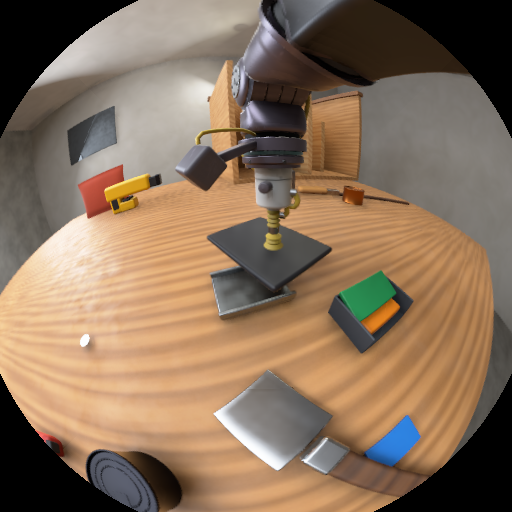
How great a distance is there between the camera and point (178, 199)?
2.409 ft

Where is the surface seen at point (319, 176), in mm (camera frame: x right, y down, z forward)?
(455, -570, 1067)

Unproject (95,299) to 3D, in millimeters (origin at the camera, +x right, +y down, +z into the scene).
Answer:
(-300, 81, 209)

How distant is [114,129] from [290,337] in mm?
3032

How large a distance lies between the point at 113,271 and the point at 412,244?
739 millimetres

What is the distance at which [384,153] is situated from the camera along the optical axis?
1.86m

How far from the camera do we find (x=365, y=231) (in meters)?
0.38

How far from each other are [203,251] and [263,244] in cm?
15.7

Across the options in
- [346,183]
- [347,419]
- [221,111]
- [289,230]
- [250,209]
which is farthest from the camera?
[346,183]

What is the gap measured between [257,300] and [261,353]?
0.07m

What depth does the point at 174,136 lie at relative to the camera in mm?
1804

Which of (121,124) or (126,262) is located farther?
(121,124)

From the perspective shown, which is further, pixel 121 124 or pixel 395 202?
pixel 121 124

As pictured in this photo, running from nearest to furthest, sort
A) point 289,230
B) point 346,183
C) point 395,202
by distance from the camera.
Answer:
point 289,230, point 395,202, point 346,183

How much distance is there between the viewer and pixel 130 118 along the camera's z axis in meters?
1.36

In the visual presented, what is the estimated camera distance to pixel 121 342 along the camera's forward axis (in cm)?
15.3

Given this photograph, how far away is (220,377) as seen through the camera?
0.440 ft

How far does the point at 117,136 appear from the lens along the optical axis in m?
1.42

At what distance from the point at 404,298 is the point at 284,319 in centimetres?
16.9

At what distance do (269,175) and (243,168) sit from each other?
1.61 meters

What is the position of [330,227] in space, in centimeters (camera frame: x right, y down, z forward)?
(18.8, -7.2, 39.7)

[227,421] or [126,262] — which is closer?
[227,421]

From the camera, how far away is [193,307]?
211 mm
